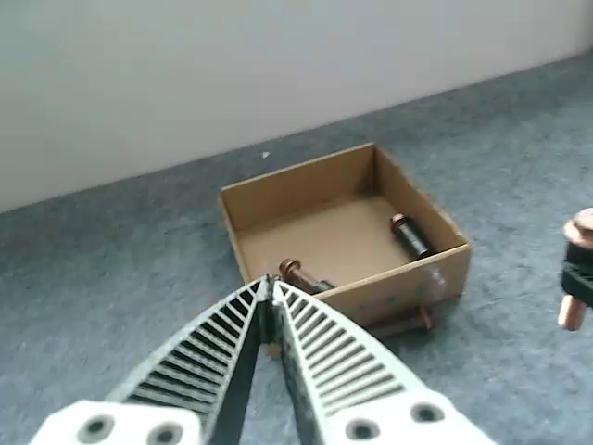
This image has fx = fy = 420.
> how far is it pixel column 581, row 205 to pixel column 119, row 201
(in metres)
0.465 metres or so.
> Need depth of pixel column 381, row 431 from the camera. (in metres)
0.071 metres.
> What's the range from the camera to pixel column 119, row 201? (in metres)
It's about 0.484 metres away.
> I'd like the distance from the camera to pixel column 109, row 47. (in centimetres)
Depth: 41.7 centimetres.
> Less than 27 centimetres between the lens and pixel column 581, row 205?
No
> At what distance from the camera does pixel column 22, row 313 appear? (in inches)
Pixel column 22, row 313 sits about 15.0 inches away.
